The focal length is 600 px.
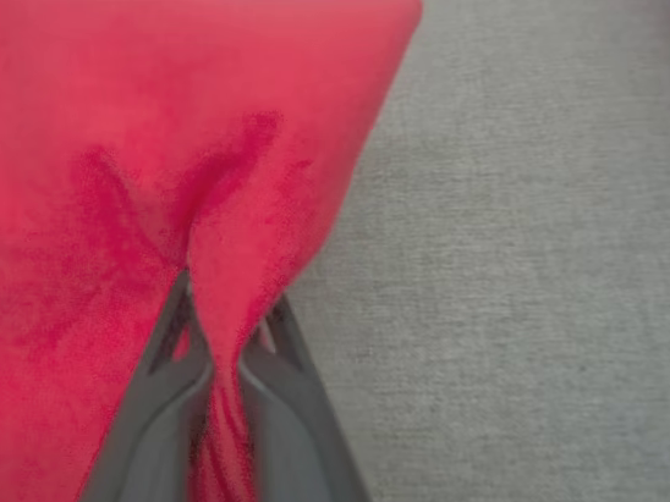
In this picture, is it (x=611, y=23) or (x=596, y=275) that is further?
(x=611, y=23)

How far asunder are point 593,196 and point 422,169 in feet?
0.136

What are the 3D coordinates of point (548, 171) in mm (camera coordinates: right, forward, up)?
(53, 167, 21)

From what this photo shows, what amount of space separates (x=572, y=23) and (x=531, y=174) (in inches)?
2.13

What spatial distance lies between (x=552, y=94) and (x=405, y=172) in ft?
0.153

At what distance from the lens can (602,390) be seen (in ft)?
0.475

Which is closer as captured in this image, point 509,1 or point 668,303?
point 668,303

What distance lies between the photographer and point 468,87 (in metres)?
0.178

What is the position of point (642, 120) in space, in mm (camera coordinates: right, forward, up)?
(79, 173, 34)

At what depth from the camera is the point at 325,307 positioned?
152 millimetres

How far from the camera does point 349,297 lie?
0.153m

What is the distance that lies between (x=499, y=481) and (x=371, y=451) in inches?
1.06

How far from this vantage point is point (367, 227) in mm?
161

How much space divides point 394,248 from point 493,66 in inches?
2.53

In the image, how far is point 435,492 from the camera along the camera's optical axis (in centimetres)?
13.7

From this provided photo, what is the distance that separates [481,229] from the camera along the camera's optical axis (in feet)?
0.526

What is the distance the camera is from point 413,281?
15.5cm

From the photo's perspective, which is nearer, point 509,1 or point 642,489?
point 642,489

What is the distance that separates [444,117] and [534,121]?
0.023 meters

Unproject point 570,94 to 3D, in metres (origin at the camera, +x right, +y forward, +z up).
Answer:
(0.063, 0.177, 0.043)

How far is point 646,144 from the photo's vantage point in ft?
0.556
